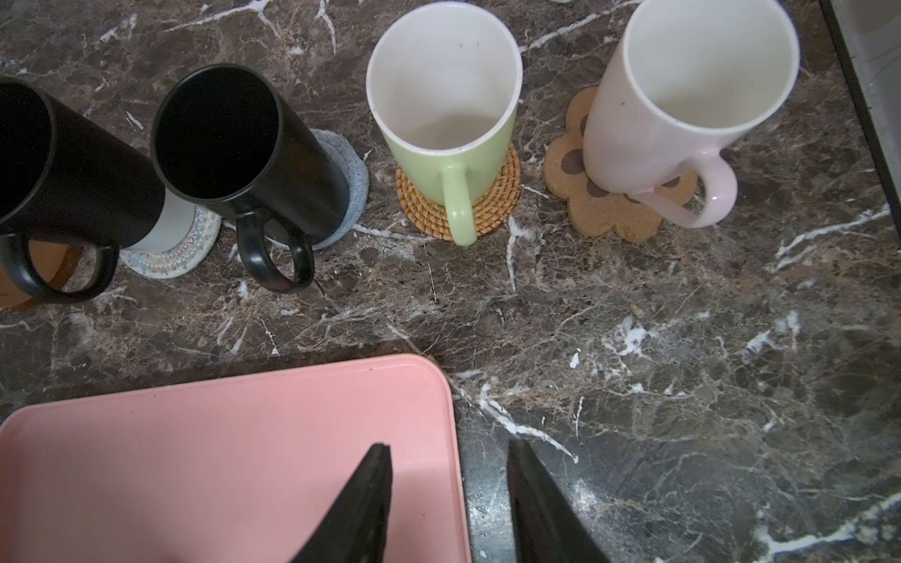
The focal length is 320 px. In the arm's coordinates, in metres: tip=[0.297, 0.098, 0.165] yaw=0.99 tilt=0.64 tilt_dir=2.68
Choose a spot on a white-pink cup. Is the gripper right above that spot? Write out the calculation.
White-pink cup: at (683, 97)
Spot straight below the gripper: (469, 386)
Offset right in the image ≈ 0.145 m
Offset up in the image ≈ 0.181 m
Image right, in the arm's axes = (cos(yaw), sin(yaw)) = (cos(0.99), sin(0.99)) = (0.549, 0.836)
Image up, in the arm's axes = (-sin(yaw), cos(yaw)) = (-0.836, 0.549)
Move = offset right × image right + offset up × image up = 0.145 × (0.549, 0.836) + 0.181 × (-0.836, 0.549) = (-0.072, 0.221) m
New position = tip + move = (0.297, 0.098) + (-0.072, 0.221) = (0.225, 0.319) m
Distance to move = √((-0.072)² + 0.221²) = 0.232 m
Lined up (within 0.02 m)? 0.232 ≥ 0.02, so no
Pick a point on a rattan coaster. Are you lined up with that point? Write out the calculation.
Rattan coaster: at (503, 195)
Spot straight below the gripper: (469, 386)
Offset right in the image ≈ 0.029 m
Offset up in the image ≈ 0.143 m
Image right, in the arm's axes = (cos(yaw), sin(yaw)) = (cos(0.99), sin(0.99)) = (0.549, 0.836)
Image up, in the arm's axes = (-sin(yaw), cos(yaw)) = (-0.836, 0.549)
Move = offset right × image right + offset up × image up = 0.029 × (0.549, 0.836) + 0.143 × (-0.836, 0.549) = (-0.104, 0.103) m
New position = tip + move = (0.297, 0.098) + (-0.104, 0.103) = (0.193, 0.201) m
Distance to move = √((-0.104)² + 0.103²) = 0.146 m
Lined up (within 0.02 m)? 0.146 ≥ 0.02, so no
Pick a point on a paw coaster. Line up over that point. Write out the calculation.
Paw coaster: at (599, 209)
Spot straight below the gripper: (469, 386)
Offset right in the image ≈ 0.105 m
Offset up in the image ≈ 0.128 m
Image right, in the arm's axes = (cos(yaw), sin(yaw)) = (cos(0.99), sin(0.99)) = (0.549, 0.836)
Image up, in the arm's axes = (-sin(yaw), cos(yaw)) = (-0.836, 0.549)
Move = offset right × image right + offset up × image up = 0.105 × (0.549, 0.836) + 0.128 × (-0.836, 0.549) = (-0.049, 0.158) m
New position = tip + move = (0.297, 0.098) + (-0.049, 0.158) = (0.248, 0.256) m
Distance to move = √((-0.049)² + 0.158²) = 0.165 m
Lined up before the move (within 0.02 m)? 0.165 ≥ 0.02, so no
